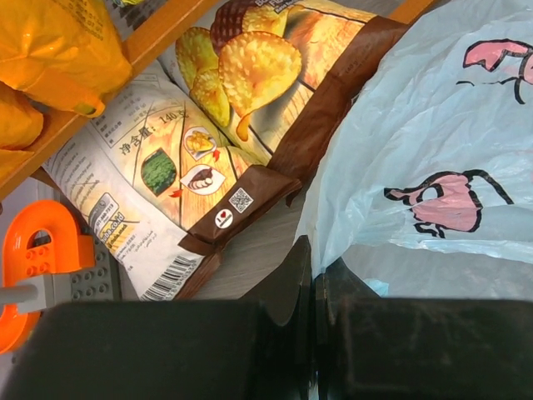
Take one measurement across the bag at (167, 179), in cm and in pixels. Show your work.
Real span: about 12.7 cm
Opposite edges: (105, 243), (217, 129)
Apparent span = sqrt((217 - 105)^2 + (243 - 129)^2) = 160 px
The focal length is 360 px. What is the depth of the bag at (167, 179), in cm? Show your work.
Distance from the camera = focal length * real span / apparent span = 360 * 12.7 / 160 = 28.6 cm
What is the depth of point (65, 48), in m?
0.18
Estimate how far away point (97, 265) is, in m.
0.36
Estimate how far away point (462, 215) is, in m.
0.14
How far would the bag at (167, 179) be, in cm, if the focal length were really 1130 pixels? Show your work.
Distance from the camera = focal length * real span / apparent span = 1130 * 12.7 / 160 = 89.7 cm
